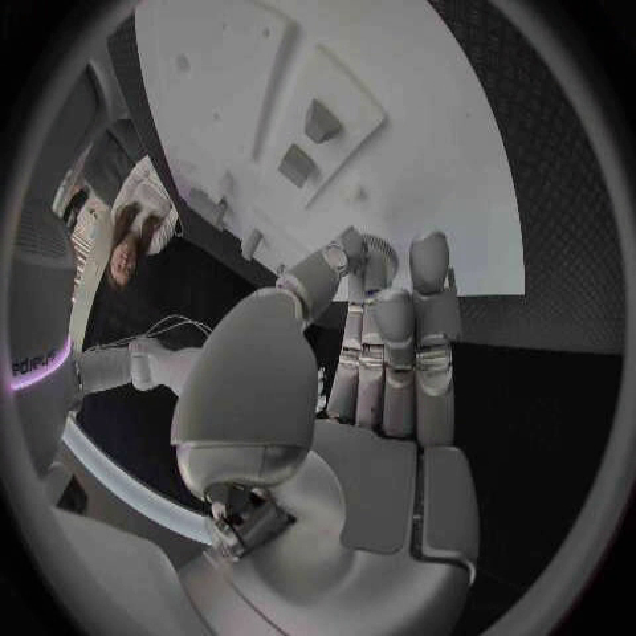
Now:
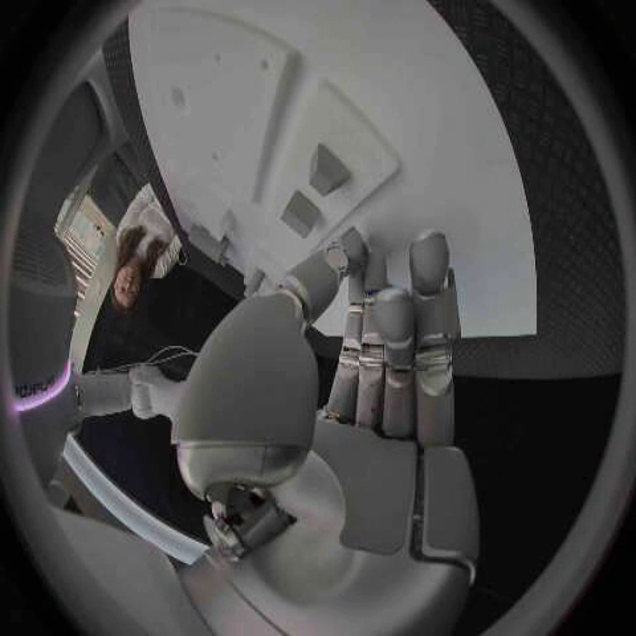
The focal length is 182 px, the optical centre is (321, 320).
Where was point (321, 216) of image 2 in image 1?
[315, 167]
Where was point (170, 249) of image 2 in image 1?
[166, 223]
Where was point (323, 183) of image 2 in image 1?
[317, 131]
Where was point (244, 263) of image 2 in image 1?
[241, 224]
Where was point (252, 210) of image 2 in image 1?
[250, 168]
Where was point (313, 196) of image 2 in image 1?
[308, 148]
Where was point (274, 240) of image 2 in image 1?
[272, 197]
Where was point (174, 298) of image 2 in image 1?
[171, 273]
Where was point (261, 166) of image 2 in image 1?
[260, 123]
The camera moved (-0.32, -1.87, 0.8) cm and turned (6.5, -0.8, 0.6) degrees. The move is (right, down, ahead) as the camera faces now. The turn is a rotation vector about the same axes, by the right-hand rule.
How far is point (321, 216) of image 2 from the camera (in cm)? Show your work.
In image 1: (315, 167)
Lens distortion: too large to triangulate
Depth: about 12.1 cm
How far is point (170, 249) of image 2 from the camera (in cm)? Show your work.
In image 1: (166, 223)
Lens distortion: too large to triangulate
Depth: about 82.4 cm
